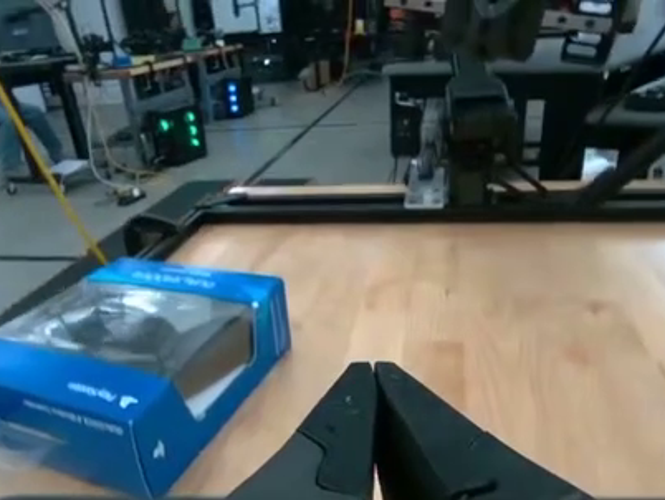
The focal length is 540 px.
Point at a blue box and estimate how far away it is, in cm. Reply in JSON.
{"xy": [114, 375], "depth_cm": 32.3}
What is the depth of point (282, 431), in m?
0.368
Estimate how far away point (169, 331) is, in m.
0.371
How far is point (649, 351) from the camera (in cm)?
41.1
